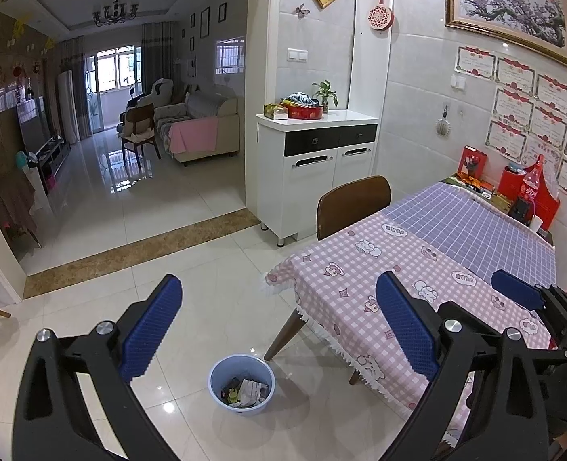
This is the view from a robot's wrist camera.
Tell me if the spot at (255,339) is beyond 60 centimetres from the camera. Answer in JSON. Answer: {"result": true}
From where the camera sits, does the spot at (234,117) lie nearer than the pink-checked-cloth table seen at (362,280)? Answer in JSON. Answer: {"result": false}
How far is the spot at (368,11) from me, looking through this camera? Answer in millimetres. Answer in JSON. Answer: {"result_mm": 1240}
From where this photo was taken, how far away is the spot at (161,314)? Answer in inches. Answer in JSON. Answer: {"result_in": 3.9}
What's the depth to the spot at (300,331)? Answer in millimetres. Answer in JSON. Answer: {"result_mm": 1249}
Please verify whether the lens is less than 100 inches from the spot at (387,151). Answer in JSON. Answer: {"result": true}
